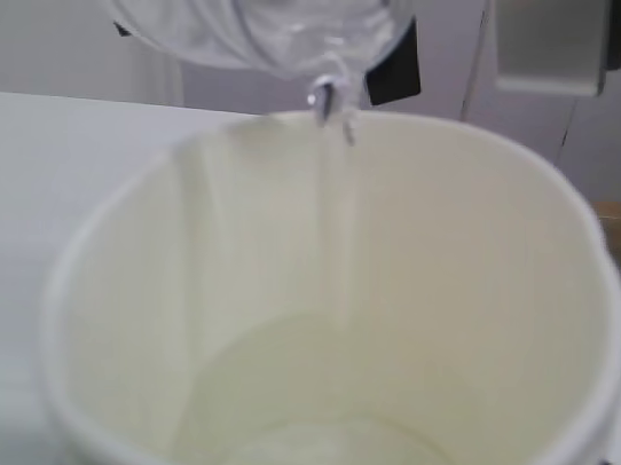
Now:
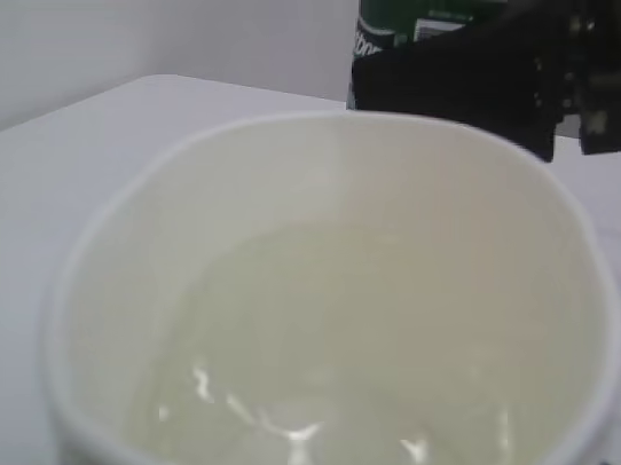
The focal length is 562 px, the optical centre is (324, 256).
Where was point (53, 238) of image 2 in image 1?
out of view
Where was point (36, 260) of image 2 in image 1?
out of view
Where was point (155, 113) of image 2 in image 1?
out of view
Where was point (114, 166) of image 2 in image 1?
out of view
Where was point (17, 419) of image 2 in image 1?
out of view
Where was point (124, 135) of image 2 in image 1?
out of view
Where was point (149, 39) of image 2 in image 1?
out of view
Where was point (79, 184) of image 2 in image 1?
out of view
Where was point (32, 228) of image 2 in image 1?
out of view
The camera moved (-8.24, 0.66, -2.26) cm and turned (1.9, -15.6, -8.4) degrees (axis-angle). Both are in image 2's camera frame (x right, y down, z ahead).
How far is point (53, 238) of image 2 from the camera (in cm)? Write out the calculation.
In image 1: out of view, so can't triangulate
Depth by eye ≈ 29.4 cm
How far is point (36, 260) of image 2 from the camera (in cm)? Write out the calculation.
In image 1: out of view, so can't triangulate
Depth by eye ≈ 27.6 cm
